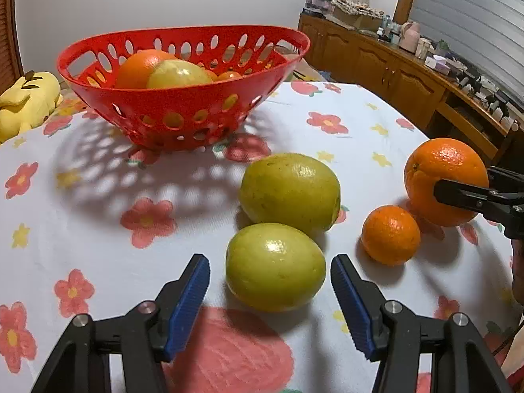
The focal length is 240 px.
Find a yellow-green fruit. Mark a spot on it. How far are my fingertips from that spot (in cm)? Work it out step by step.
Where the fingertips would meet: pixel (271, 259), depth ≈ 13.1 cm
Yellow-green fruit: pixel (274, 267), depth ≈ 10.8 cm
Ahead = object depth - fingertip depth = 10.8 - 13.1 = -2.3 cm
Right of the fingertips ≈ 0.2 cm
Down from the fingertips ≈ -0.2 cm
Total distance = √(ahead² + right² + down²) = √((-2.3)² + 0.2² + (-0.2)²) = 2.3 cm
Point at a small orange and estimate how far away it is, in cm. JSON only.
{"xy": [391, 237], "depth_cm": 14.5}
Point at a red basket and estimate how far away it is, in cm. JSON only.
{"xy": [189, 117], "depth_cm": 15.4}
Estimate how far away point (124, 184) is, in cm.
17.9
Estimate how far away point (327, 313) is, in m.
0.14
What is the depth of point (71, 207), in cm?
15.2
